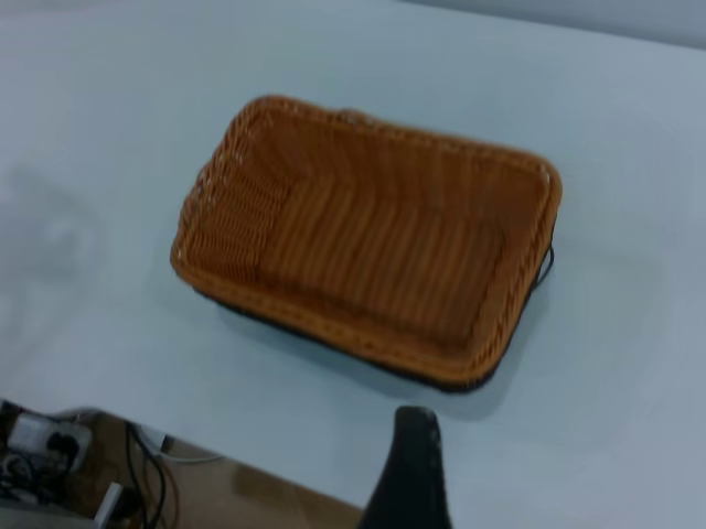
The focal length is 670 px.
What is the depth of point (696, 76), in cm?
71.1
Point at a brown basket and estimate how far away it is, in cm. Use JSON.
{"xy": [388, 241], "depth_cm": 64.8}
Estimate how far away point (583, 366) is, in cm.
61.2
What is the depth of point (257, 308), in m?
0.550
